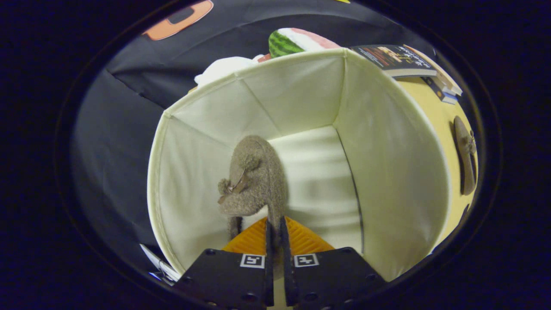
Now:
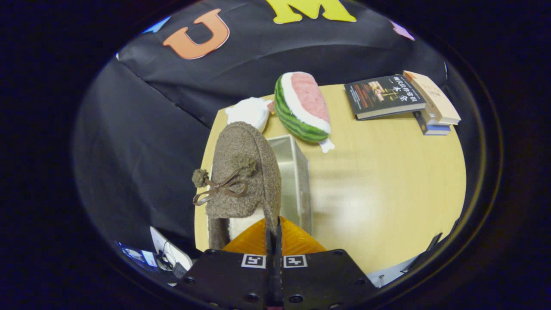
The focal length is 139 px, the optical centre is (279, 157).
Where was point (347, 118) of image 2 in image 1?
hidden
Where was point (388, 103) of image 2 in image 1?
[406, 65]
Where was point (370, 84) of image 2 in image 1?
[380, 48]
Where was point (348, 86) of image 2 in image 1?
[355, 48]
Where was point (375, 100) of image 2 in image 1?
[393, 60]
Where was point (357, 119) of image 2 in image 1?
hidden
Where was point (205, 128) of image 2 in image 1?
hidden
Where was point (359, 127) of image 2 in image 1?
hidden
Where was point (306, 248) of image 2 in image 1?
on the gripper
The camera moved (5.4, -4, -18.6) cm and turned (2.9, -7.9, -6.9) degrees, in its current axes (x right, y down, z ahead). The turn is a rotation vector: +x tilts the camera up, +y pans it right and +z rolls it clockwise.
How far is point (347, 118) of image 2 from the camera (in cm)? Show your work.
Same point in image 1: hidden, so can't triangulate
Depth ≈ 40.5 cm
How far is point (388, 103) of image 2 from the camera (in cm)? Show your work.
Same point in image 1: (406, 65)
Lens distortion: too large to triangulate
Depth ≈ 29.0 cm
